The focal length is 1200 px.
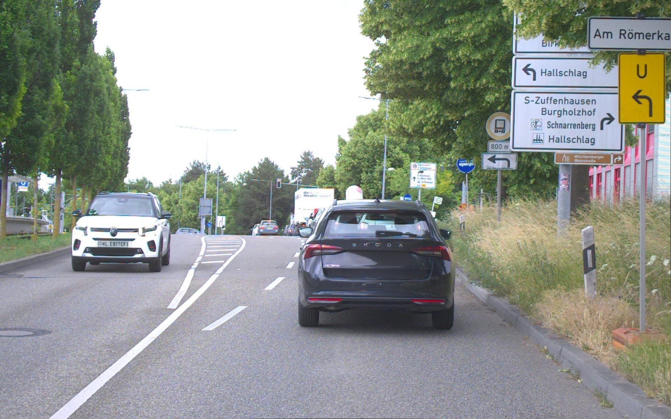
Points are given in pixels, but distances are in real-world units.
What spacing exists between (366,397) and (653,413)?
225 cm

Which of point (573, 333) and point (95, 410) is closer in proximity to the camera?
point (95, 410)

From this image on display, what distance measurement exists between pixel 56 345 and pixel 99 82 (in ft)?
99.4

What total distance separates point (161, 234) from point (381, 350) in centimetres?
1274

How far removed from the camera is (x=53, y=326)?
13498 millimetres

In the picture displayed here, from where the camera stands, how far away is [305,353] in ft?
38.1

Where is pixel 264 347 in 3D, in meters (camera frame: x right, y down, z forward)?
(-0.69, 1.41, 11.93)

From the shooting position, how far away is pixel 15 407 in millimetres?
8434

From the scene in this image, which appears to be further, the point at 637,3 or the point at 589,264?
the point at 589,264

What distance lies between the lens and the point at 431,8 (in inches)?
1102

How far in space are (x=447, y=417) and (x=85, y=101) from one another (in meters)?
36.3

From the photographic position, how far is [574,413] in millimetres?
8632

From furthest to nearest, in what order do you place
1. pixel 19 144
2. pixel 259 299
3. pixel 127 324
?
pixel 19 144, pixel 259 299, pixel 127 324

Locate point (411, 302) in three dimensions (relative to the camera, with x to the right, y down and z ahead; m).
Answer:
(0.80, 0.98, 12.18)

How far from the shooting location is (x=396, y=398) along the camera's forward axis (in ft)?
29.7

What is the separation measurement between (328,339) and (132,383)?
3.34m

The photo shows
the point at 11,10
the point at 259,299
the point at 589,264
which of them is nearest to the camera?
the point at 589,264

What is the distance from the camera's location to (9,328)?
13221 mm

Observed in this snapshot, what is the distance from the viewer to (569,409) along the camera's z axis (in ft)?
28.5

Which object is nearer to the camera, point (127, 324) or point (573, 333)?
point (573, 333)

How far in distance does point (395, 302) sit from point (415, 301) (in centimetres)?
23

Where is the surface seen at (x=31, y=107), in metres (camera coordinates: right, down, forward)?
(-6.59, -2.12, 26.15)

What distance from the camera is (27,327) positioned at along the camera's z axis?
525 inches
